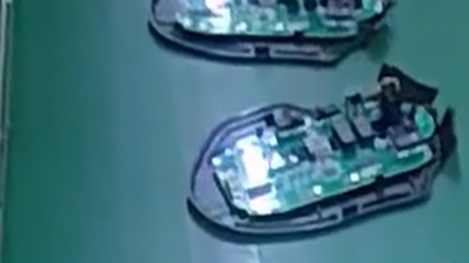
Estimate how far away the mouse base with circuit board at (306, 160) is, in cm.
48.4
